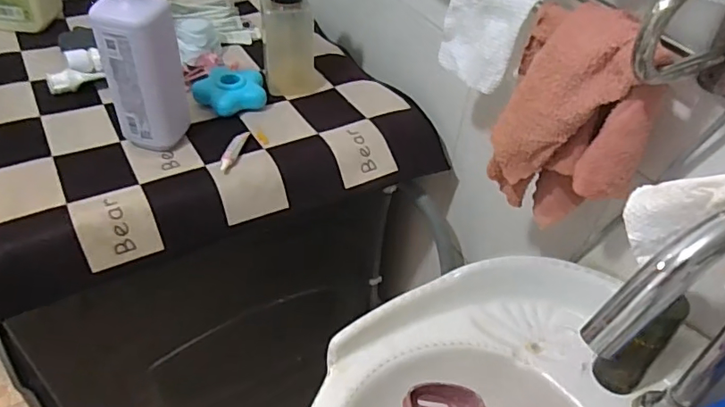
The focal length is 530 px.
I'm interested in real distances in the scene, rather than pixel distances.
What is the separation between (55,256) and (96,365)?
0.225 m

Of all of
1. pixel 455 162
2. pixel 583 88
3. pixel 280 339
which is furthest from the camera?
pixel 280 339

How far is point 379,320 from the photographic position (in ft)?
1.932

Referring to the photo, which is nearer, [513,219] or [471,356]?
[471,356]

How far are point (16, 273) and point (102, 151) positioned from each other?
0.186 meters

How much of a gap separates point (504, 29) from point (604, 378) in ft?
1.215

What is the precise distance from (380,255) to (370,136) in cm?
30.0

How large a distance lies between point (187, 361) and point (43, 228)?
0.389 m

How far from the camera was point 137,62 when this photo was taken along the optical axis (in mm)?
587

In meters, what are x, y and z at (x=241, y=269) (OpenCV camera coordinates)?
(-0.205, 0.111, 0.894)

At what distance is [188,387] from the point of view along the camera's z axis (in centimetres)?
93.9

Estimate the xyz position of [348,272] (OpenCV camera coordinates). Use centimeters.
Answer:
(-2.7, 13.5, 103.1)

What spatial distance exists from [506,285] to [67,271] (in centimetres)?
52.9

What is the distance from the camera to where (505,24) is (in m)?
0.512

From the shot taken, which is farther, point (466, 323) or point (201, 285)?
point (201, 285)

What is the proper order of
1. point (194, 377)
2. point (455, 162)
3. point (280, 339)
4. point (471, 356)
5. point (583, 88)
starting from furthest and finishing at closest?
point (280, 339) → point (194, 377) → point (455, 162) → point (471, 356) → point (583, 88)

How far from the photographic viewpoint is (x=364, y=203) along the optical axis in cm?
97.2

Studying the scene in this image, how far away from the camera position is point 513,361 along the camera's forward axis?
57.9cm

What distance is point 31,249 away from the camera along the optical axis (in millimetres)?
570

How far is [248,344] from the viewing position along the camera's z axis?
982 mm

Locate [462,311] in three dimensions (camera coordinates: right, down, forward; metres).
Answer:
(0.114, 0.123, 0.605)

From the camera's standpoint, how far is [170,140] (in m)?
0.672

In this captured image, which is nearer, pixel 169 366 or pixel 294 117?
pixel 294 117
